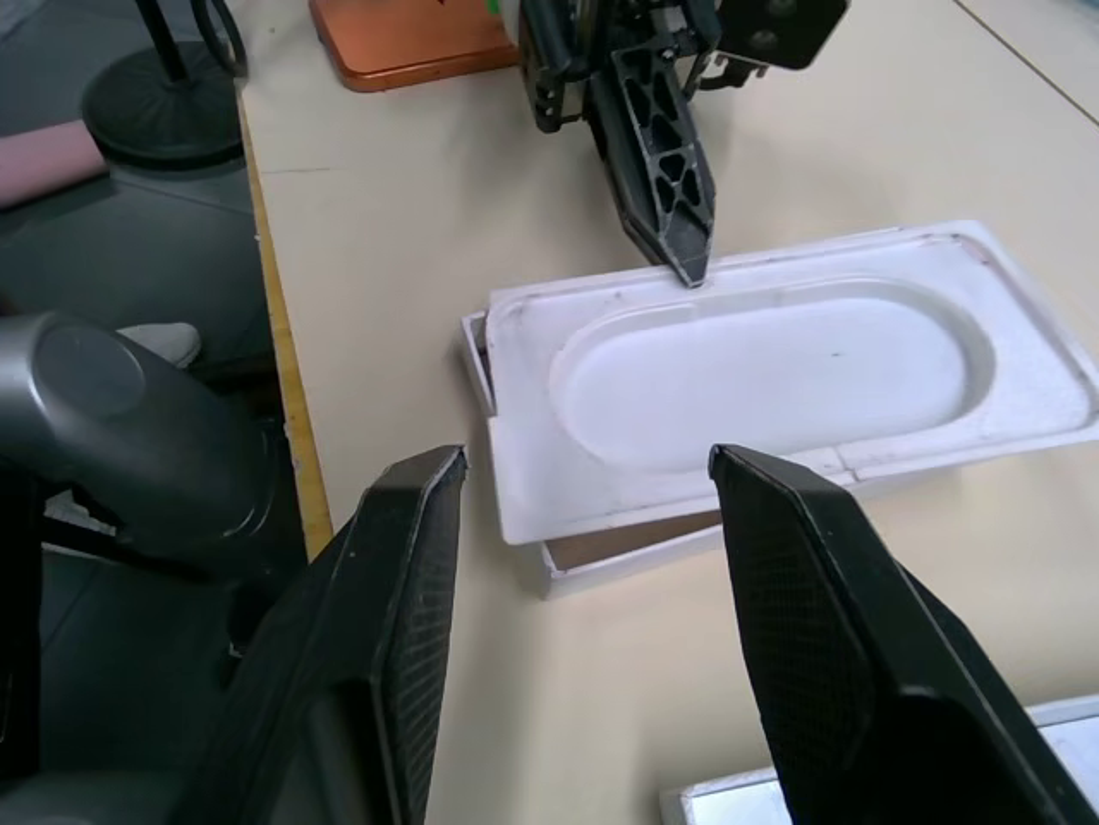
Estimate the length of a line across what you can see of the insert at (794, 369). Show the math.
Physical size ≈ 16.2 cm
Endpoints: (489, 421), (1060, 324)
Apparent size = sqrt((1060 - 489)^2 + (421 - 324)^2) = 579 px
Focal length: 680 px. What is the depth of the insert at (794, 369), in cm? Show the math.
Distance from the camera = focal length * physical size / apparent size = 680 * 16.2 / 579 = 19.0 cm
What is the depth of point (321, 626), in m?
0.060
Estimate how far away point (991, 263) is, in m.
0.202
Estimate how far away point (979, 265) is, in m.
0.203
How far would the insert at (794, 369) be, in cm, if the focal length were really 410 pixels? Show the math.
Distance from the camera = focal length * physical size / apparent size = 410 * 16.2 / 579 = 11.5 cm
